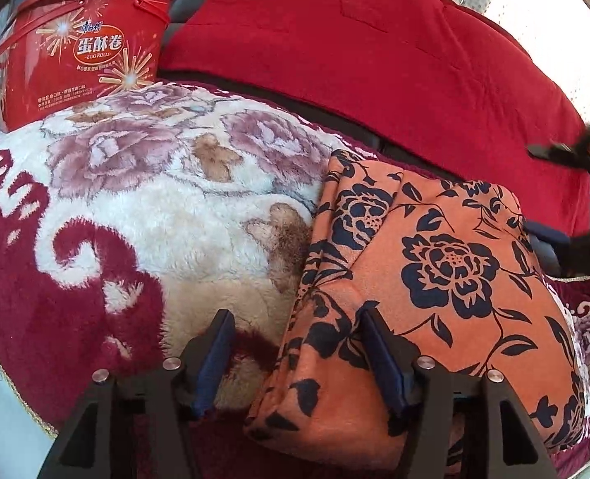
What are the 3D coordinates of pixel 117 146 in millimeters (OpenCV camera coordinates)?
(-141, -75, 157)

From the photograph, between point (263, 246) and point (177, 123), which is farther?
point (177, 123)

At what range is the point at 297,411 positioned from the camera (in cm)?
7.1

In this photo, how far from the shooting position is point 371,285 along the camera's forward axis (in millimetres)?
124

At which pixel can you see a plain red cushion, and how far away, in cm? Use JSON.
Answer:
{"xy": [378, 60], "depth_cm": 36.4}

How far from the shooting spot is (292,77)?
1.249 feet

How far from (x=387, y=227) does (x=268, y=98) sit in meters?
0.35

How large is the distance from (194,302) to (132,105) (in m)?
0.27

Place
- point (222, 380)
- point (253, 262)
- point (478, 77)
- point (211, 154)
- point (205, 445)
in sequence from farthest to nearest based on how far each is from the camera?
point (478, 77), point (211, 154), point (253, 262), point (222, 380), point (205, 445)

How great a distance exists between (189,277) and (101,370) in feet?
0.21

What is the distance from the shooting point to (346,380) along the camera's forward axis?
8.7 centimetres

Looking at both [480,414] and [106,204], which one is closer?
[480,414]

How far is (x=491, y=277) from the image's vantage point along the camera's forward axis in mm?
130

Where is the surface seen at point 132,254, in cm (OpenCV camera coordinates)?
(-8.2, 0.7, 11.0)

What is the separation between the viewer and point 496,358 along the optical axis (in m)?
0.09

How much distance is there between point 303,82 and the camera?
38.1 cm

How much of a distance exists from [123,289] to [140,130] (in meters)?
0.16

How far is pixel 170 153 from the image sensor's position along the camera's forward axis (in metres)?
0.17

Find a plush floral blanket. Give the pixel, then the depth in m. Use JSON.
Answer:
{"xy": [151, 195], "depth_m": 0.135}
